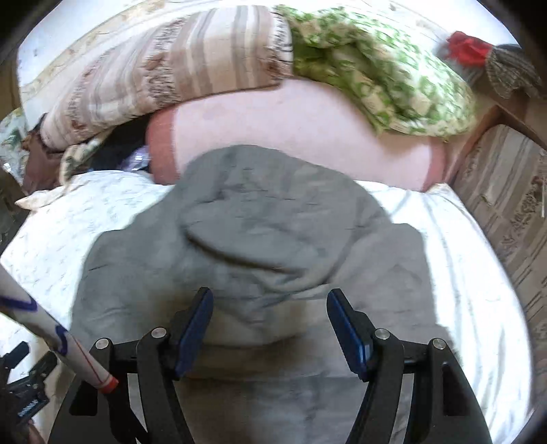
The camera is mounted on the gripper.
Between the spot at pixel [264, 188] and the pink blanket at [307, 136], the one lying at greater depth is the pink blanket at [307, 136].
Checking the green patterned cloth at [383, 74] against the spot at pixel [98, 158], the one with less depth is the green patterned cloth at [383, 74].
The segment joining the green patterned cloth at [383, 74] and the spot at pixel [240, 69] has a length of 0.284 meters.
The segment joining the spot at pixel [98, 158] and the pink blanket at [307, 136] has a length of 0.582 meters.
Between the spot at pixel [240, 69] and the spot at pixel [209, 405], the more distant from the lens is the spot at pixel [240, 69].
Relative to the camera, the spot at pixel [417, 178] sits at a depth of 0.436 meters.
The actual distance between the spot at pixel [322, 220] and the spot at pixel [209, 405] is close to 0.212 meters.
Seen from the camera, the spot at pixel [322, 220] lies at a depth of 0.204 meters.
